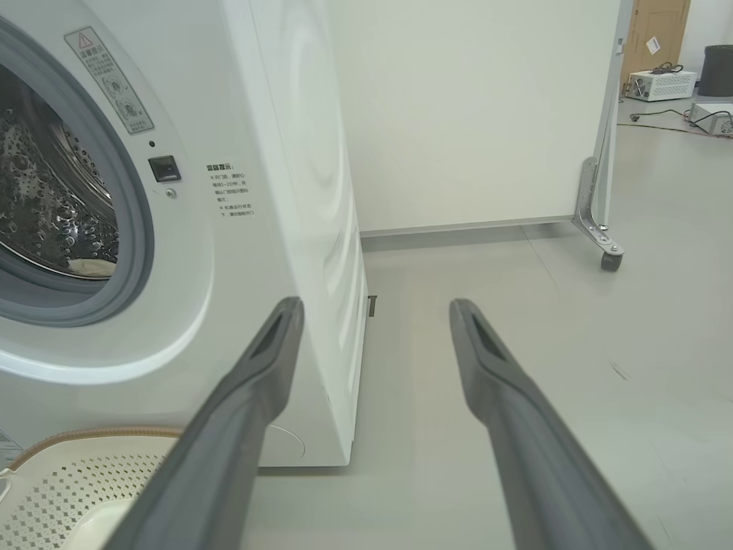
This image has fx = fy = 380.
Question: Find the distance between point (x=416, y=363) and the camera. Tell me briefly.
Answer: That's 29.8 in.

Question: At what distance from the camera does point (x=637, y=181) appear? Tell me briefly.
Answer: I'd say 57.1 in.

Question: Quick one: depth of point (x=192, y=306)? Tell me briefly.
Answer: It's roughly 15.6 in from the lens.

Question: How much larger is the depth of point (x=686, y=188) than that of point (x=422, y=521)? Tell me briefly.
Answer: About 33.2 in further away.

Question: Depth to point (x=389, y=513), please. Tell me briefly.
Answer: Depth: 19.7 in.

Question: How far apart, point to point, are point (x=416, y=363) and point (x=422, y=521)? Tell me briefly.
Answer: Approximately 12.4 in.

